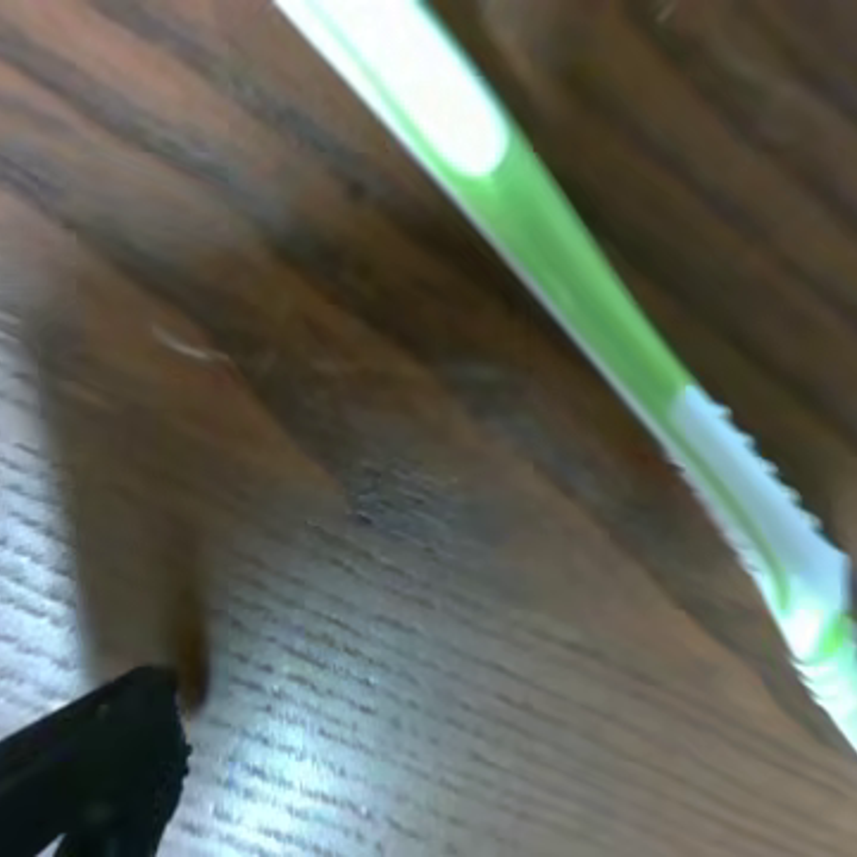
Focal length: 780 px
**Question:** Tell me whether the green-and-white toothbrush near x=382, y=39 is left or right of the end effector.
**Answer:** left

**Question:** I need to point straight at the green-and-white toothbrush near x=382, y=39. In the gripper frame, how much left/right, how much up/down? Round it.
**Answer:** 1 inch left, then 3 inches up

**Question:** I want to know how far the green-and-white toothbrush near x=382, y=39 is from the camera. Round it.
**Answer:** 3 inches

